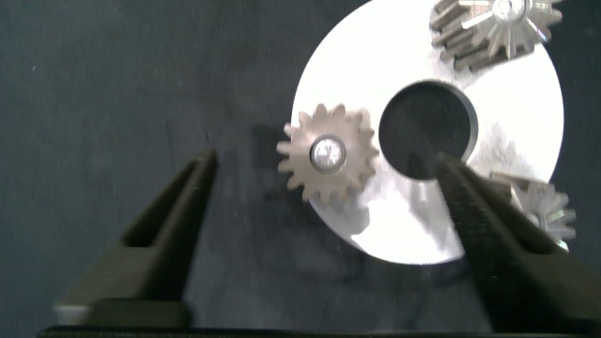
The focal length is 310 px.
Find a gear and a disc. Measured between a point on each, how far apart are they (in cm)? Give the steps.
Gear: pixel (331, 151), depth ≈ 12.9 cm
Disc: pixel (377, 56), depth ≈ 14.7 cm
Difference across the image ≈ 5.3 cm
Depth difference = 14.7 − 12.9 = 1.8 cm
Straight-line distance = √(difference across the image² + depth difference²) = √(5.3² + 1.8²) = 5.6 cm
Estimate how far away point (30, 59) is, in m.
0.153
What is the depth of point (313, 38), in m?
0.153
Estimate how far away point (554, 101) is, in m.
0.152
